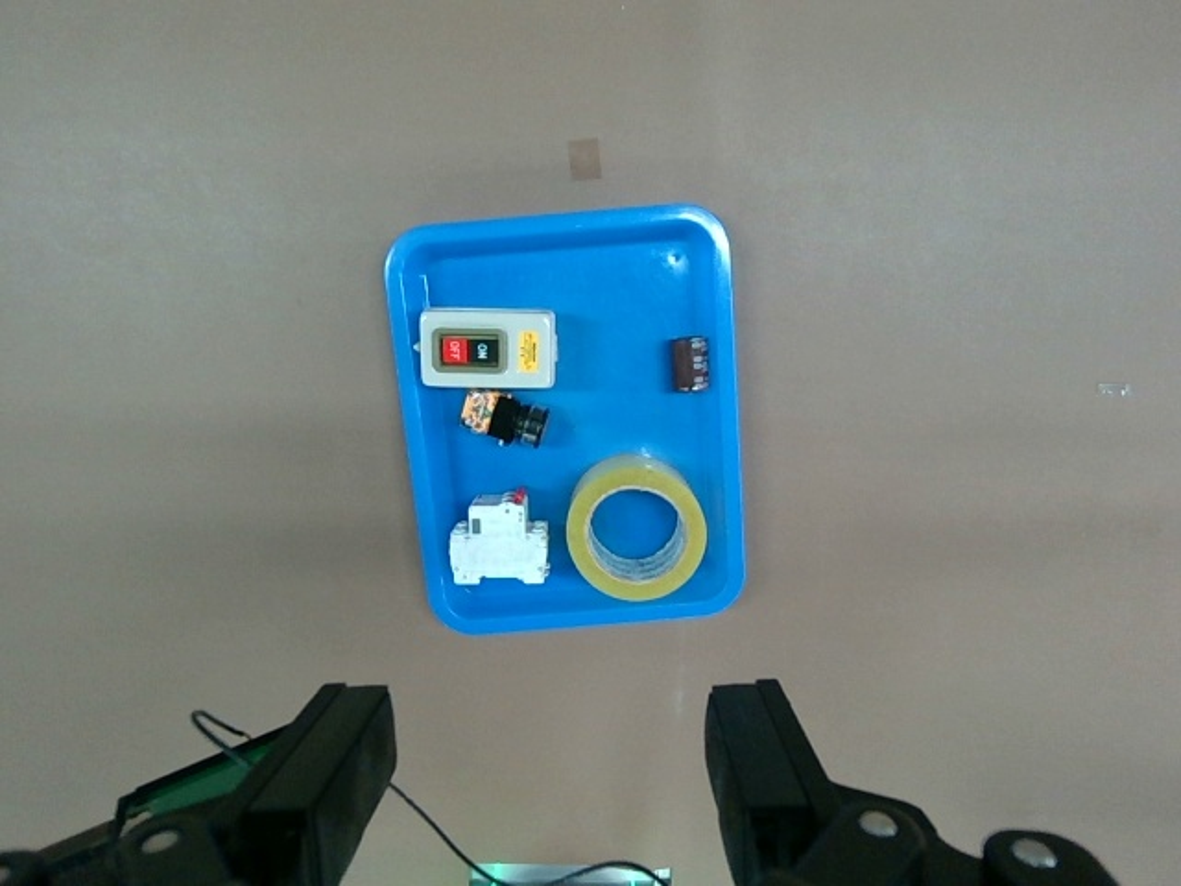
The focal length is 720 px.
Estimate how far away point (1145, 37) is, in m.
0.540
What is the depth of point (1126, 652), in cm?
64.3
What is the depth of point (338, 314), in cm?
57.7
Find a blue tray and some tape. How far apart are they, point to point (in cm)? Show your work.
Blue tray: pixel (630, 281), depth ≈ 57.3 cm
Tape: pixel (633, 580), depth ≈ 57.9 cm
Difference across the image ≈ 24.0 cm
Depth difference = 57.9 − 57.3 = 0.6 cm
Distance = √(difference across the image² + depth difference²) = √(24.0² + 0.6²) = 24.0 cm
